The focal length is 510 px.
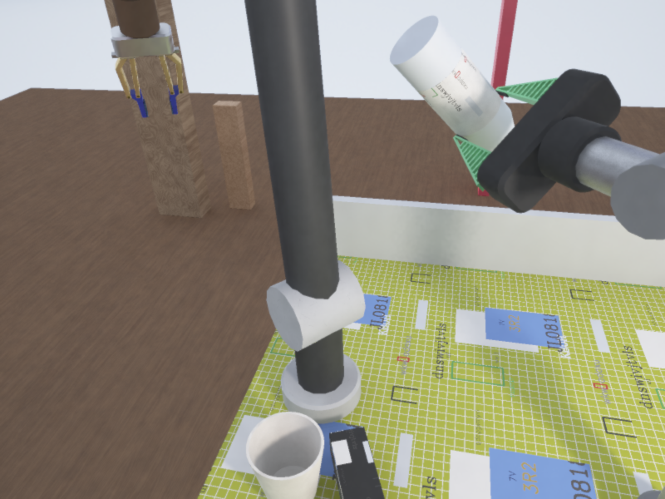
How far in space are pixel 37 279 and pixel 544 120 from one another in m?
2.689

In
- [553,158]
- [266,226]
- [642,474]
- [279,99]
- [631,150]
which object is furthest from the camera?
[266,226]

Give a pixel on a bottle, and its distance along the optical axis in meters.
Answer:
[451, 83], 0.507 meters

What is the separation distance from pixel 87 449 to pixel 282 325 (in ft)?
4.735

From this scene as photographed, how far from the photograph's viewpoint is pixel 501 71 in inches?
105.38

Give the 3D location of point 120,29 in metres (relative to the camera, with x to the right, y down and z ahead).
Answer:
(-0.322, -0.334, 0.770)

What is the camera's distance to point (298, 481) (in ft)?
1.740

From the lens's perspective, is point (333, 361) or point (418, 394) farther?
point (418, 394)

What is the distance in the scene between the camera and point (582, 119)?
0.426 m

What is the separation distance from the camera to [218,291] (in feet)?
7.874

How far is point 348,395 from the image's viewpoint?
674mm

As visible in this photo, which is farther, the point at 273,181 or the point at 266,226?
the point at 266,226

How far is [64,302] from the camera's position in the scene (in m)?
2.376

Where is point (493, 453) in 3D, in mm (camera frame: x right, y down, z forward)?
(201, 254, 632)

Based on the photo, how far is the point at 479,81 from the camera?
52.0cm

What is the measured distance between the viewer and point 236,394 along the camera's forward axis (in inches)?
73.91

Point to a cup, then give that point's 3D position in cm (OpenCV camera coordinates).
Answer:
[286, 455], at (-5.6, 25.0, 61.7)

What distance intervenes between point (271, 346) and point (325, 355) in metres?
0.188

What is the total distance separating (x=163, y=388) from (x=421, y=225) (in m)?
1.390
